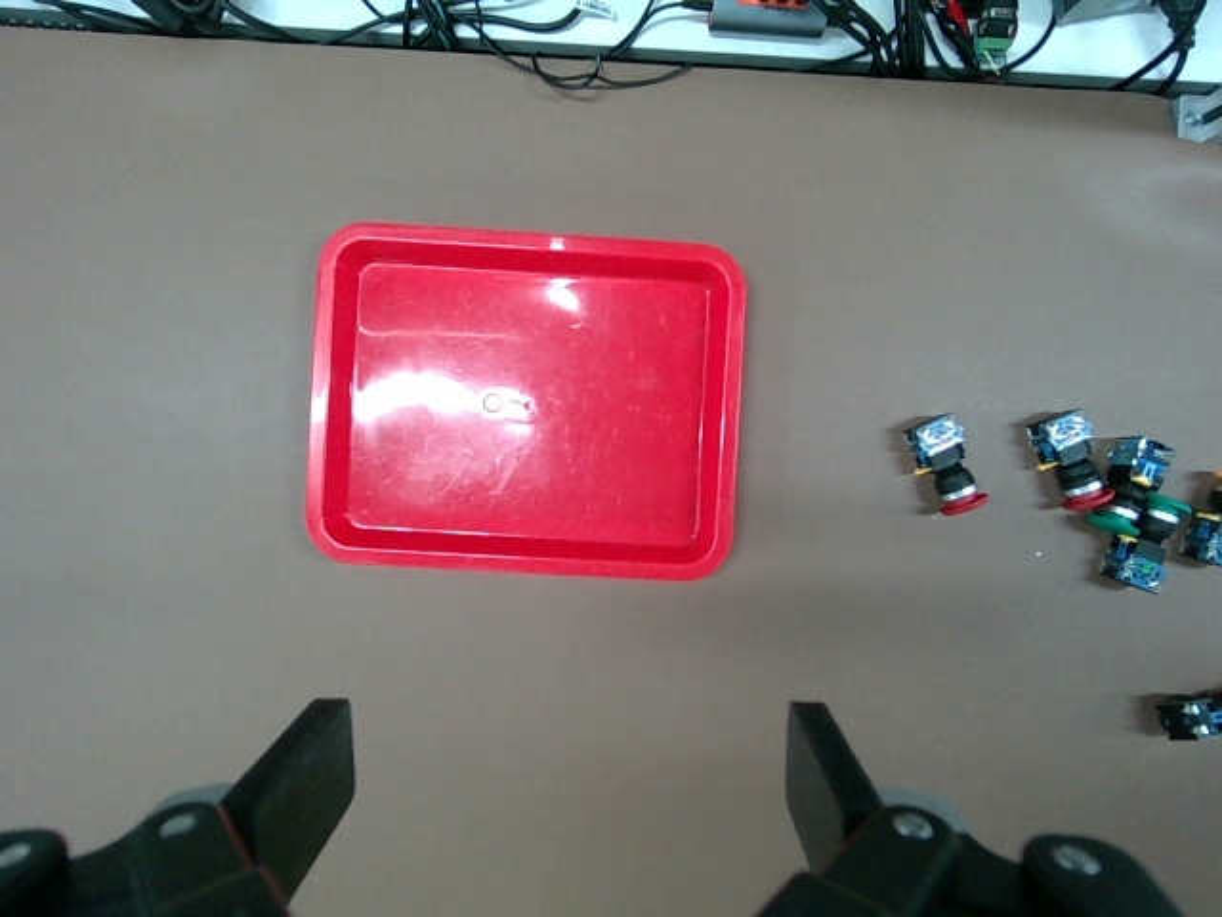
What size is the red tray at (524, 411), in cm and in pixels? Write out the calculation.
Physical span ≈ 33.0 cm
Edge pixels: (313, 389), (738, 414)
Span in pixels = √((738 − 313)² + (414 − 389)²) = 426 px
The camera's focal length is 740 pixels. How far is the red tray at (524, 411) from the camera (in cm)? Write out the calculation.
Distance = focal length × physical span ÷ span in pixels = 740 × 33.0 ÷ 426 = 57.3 cm
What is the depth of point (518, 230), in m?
0.602
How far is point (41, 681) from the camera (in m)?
0.591
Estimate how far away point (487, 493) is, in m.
0.602
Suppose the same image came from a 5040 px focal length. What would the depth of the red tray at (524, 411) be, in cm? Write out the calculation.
Distance = focal length × physical span ÷ span in pixels = 5040 × 33.0 ÷ 426 = 390.4 cm
